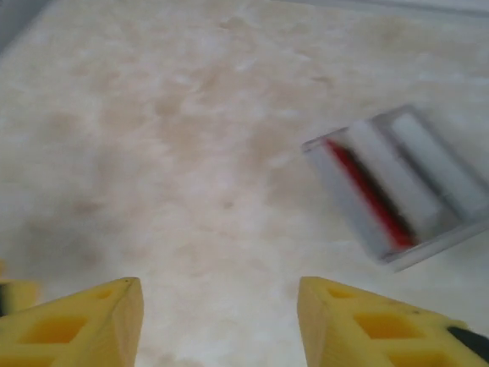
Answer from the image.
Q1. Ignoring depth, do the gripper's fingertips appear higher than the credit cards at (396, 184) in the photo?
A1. No

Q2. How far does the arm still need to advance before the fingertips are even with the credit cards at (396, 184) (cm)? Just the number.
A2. 12.8

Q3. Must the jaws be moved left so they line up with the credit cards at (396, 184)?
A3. No

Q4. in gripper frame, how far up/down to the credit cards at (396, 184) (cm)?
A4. down: 3.6

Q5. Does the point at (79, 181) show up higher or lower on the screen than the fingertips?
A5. Higher

